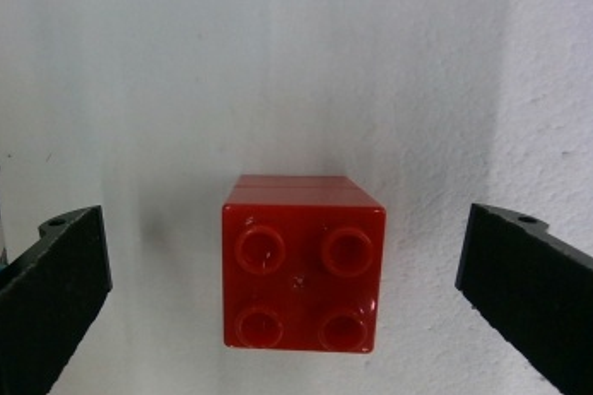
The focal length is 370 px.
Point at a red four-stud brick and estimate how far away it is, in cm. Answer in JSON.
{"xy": [301, 262], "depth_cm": 7.0}
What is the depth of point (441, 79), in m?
0.104
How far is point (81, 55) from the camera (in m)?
0.109
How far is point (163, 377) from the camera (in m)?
0.133
